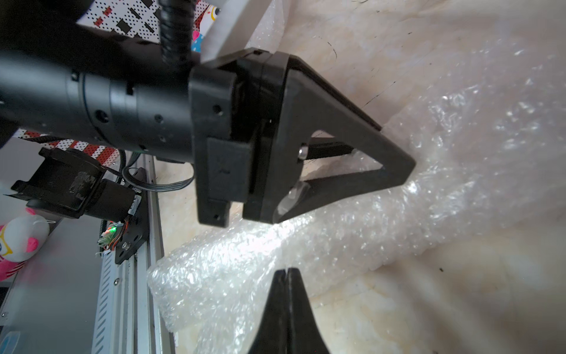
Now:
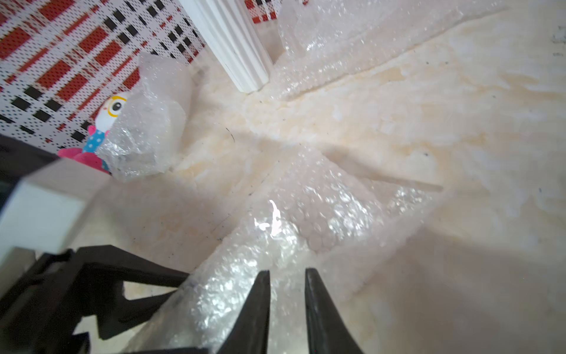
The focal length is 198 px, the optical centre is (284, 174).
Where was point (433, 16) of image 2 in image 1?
out of view
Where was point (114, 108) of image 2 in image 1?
[216, 12]
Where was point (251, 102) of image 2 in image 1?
[364, 13]
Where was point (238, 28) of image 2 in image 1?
out of view
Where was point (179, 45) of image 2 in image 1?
out of view
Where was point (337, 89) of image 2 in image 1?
out of view
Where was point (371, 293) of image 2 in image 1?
[507, 244]
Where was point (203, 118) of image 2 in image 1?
[301, 31]
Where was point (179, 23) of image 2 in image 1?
out of view
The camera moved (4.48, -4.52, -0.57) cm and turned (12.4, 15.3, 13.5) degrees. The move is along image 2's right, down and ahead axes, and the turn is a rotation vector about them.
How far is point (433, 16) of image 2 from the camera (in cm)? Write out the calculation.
Match in image 1: out of view, so can't triangulate
Estimated depth ≈ 26.0 cm
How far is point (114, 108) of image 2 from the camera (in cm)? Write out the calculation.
Match in image 1: (216, 12)
Lens distortion: small, but non-square pixels can throw off triangulation
Estimated depth ≈ 43.3 cm
